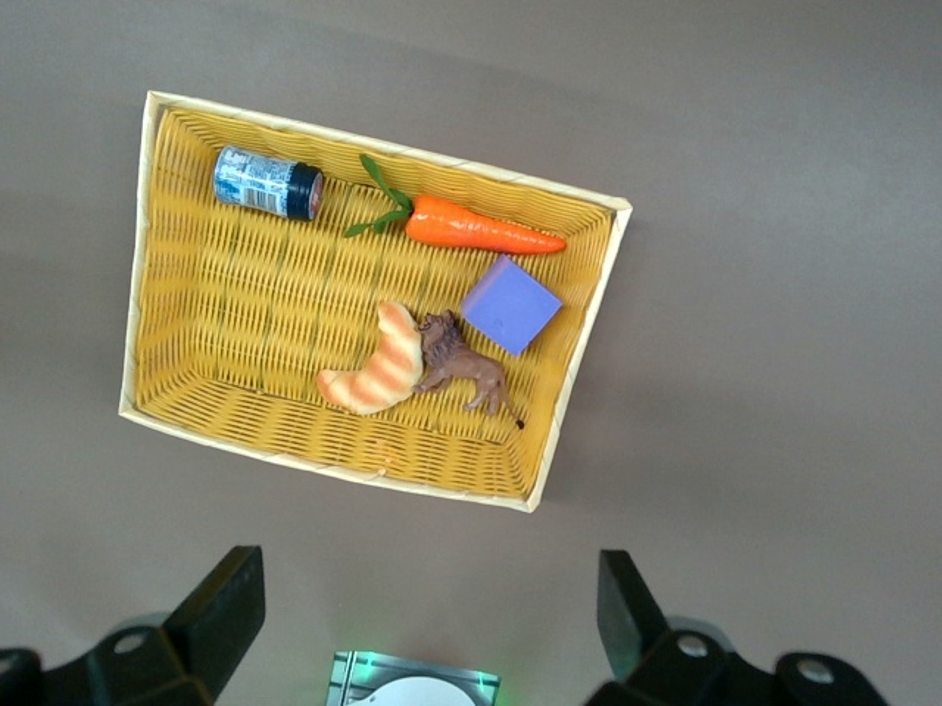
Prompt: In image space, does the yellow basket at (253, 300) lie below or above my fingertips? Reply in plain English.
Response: The yellow basket at (253, 300) appears above the fingertips in the 2D image.

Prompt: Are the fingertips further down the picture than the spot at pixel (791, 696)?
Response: No.

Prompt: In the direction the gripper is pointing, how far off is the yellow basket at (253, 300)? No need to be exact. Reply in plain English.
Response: Around 39 centimetres forward.

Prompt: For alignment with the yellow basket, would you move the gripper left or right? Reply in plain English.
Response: Left, I think.

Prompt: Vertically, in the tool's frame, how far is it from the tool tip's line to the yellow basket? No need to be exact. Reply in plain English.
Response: 7 centimetres up.

